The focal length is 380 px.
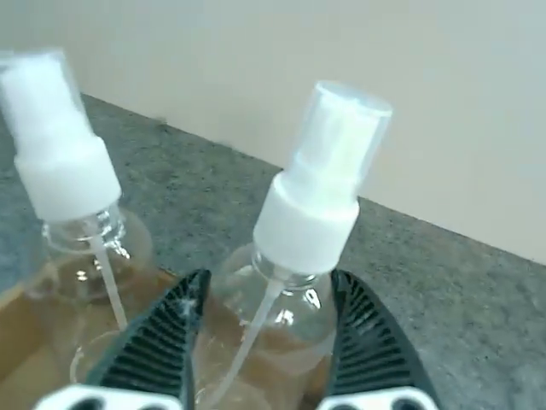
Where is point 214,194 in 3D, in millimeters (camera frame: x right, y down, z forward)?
(-51, -8, 288)

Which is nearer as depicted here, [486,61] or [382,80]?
[486,61]

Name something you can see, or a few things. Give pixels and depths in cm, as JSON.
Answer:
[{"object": "bottle", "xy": [64, 171], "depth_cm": 10.1}]

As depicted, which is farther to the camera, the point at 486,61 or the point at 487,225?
the point at 487,225

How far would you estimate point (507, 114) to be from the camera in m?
0.251

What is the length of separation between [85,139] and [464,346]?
0.746 ft

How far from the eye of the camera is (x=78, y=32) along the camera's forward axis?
1.071 ft

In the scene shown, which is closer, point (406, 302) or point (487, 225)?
point (406, 302)

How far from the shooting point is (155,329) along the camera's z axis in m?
0.092

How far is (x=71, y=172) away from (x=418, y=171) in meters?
0.248

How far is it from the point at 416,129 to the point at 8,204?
276 millimetres

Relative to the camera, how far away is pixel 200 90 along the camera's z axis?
31.7 centimetres

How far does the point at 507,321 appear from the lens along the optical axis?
0.249m

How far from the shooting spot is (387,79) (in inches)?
10.38

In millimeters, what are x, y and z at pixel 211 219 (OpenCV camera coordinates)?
(-50, 10, 267)

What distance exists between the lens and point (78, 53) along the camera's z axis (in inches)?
13.29

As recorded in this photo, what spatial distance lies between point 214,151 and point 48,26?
0.598 feet

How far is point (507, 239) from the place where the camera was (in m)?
0.297
